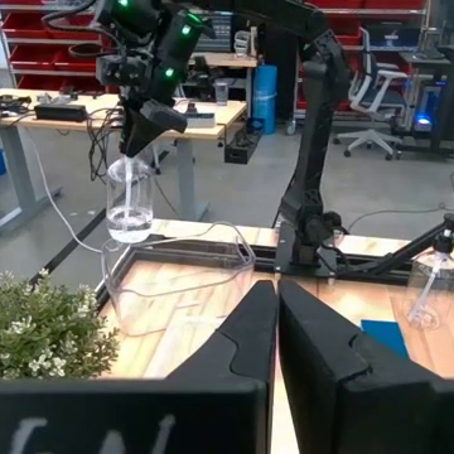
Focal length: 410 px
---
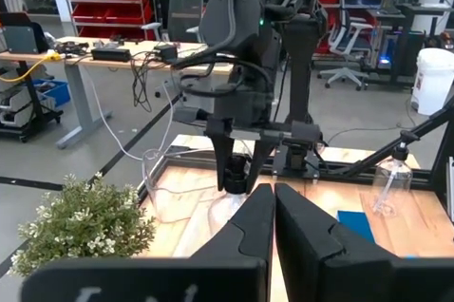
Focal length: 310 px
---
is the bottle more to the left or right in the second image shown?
right
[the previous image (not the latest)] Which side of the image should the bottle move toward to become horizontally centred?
right
